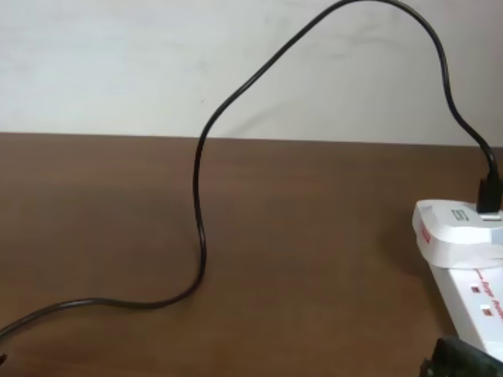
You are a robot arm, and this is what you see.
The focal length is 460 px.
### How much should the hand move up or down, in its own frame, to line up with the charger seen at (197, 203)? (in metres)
Down by 0.144 m.

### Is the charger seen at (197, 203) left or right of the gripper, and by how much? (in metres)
Left by 0.018 m.

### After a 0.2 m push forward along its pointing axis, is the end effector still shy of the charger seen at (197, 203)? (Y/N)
Y.

